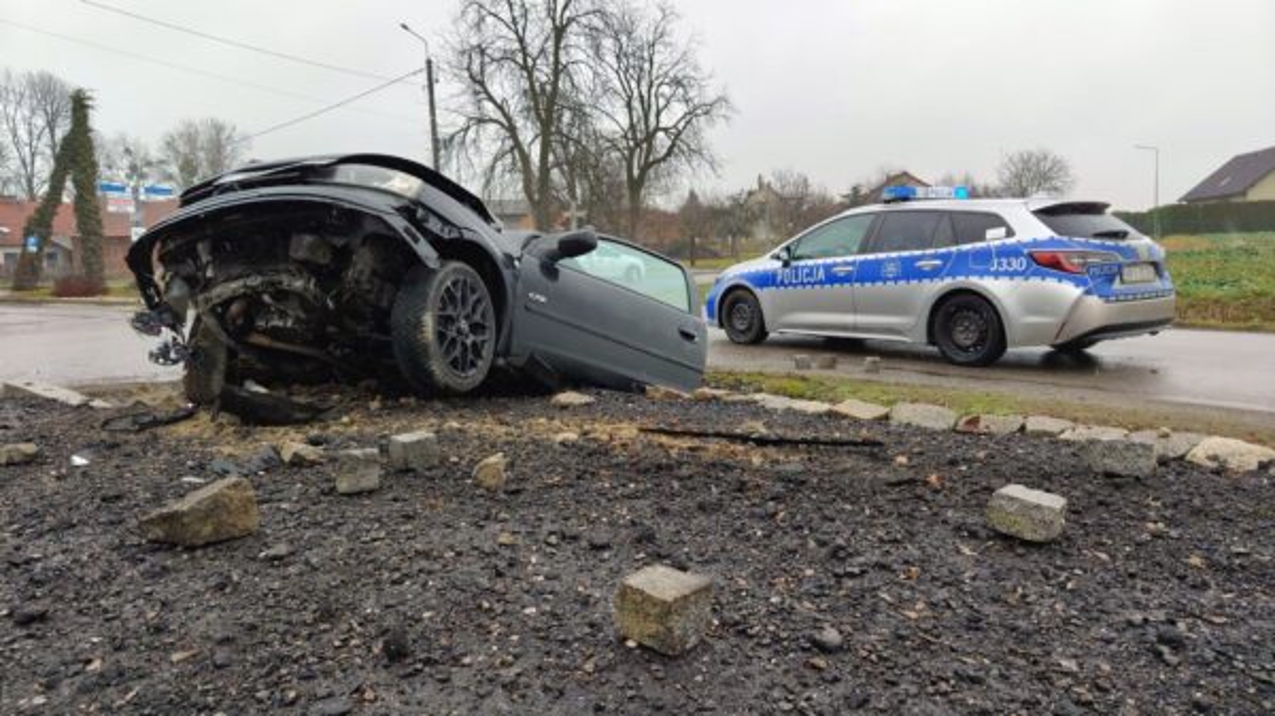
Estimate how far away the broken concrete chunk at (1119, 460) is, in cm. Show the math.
Edge pixels: (1082, 458), (1157, 458)
Physical size ≈ 28.4 cm
Size in the image = 1157 - 1082 = 75 px
Focal length ≈ 870 px
Distance = focal length * physical size / size in the image = 870 * 28.4 / 75 = 329.4 cm
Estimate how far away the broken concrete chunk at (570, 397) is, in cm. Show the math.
Edge pixels: (551, 399), (595, 399)
Physical size ≈ 26.4 cm
Size in the image = 595 - 551 = 44 px
Distance = focal length * physical size / size in the image = 870 * 26.4 / 44 = 522.0 cm
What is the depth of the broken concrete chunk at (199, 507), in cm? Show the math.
Edge pixels: (144, 534), (257, 500)
Physical size ≈ 35.8 cm
Size in the image = sqrt((257 - 144)^2 + (534 - 500)^2) = 118 px
Distance = focal length * physical size / size in the image = 870 * 35.8 / 118 = 263.9 cm
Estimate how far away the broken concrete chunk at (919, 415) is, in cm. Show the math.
Edge pixels: (891, 409), (956, 421)
Physical size ≈ 36.5 cm
Size in the image = sqrt((956 - 891)^2 + (421 - 409)^2) = 66 px
Distance = focal length * physical size / size in the image = 870 * 36.5 / 66 = 481.1 cm
